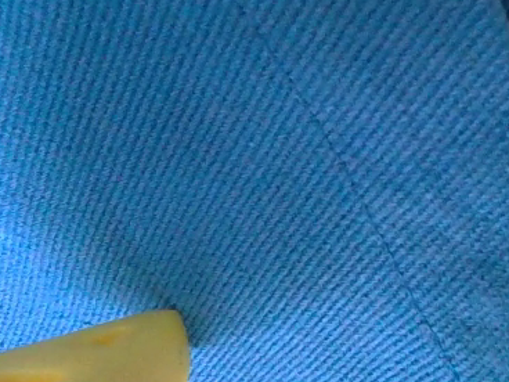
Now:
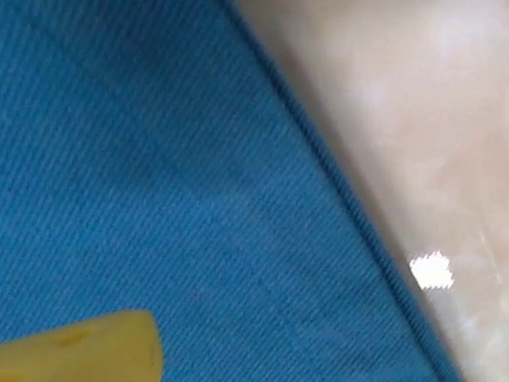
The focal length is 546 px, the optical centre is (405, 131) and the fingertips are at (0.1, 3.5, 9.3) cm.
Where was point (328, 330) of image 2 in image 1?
[431, 208]
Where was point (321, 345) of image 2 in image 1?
[416, 236]
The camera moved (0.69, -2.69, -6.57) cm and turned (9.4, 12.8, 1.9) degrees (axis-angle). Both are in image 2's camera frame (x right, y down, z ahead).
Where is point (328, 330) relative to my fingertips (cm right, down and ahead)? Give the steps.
In image 1: (431, 208)
Lens distortion: small
With the camera's turn undone = (431, 208) rotated by (-9.4, -12.8, -1.9) degrees = (311, 306)
Disparity in y = 306 - 330 = -24 px
Pixels from centre = 306 - 131 = 175 px
Depth = (focal length * move down - pixels from centre * move ahead) / disparity = (546 * (-2.69) - 175 * (-6.57)) / (-24) = (-1468.74 - (-1149.75)) / (-24) = -318.99 / (-24) = 13.3 cm
Right of the camera = (x - centre x) * depth / focal length = (328 - 405) * 13.3 / 546 = -1.9 cm
Down from the camera = (y - centre y) * depth / focal length = (330 - 131) * 13.3 / 546 = 4.8 cm
Offset = (right, down, depth) - fingertips = (-1.9, 4.8, 13.3) - (0.1, 3.5, 9.3) = (-2.0, 1.3, 4.0) cm
Between the fingers? no
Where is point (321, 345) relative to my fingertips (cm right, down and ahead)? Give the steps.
In image 1: (416, 236)
Lens distortion: small
With the camera's turn undone = (416, 236) rotated by (-9.4, -12.8, -1.9) degrees = (295, 338)
Disparity in x = 295 - 321 = -26 px
Pixels from centre = 295 - 405 = -110 px
Depth = (focal length * move right - pixels from centre * move ahead) / disparity = (546 * 0.69 - (-110) * (-6.57)) / (-26) = (376.74 - 722.7) / (-26) = -345.96 / (-26) = 13.3 cm
Right of the camera = (x - centre x) * depth / focal length = (321 - 405) * 13.3 / 546 = -2.0 cm
Down from the camera = (y - centre y) * depth / focal length = (345 - 131) * 13.3 / 546 = 5.2 cm
Offset = (right, down, depth) - fingertips = (-2.0, 5.2, 13.3) - (0.1, 3.5, 9.3) = (-2.1, 1.7, 4.0) cm
Between the fingers? no
